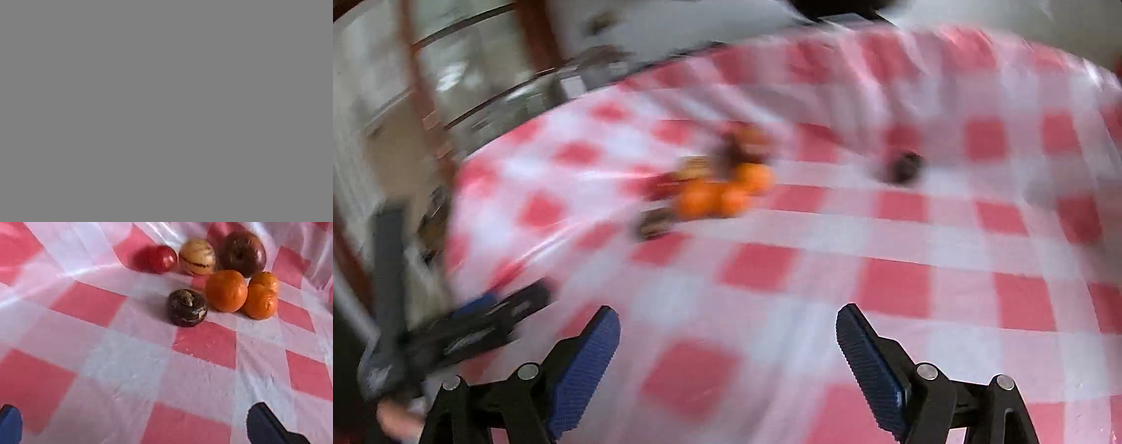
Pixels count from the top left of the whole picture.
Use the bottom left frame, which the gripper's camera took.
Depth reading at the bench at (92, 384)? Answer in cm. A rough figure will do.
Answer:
~18cm
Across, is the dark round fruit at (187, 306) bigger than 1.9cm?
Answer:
Yes
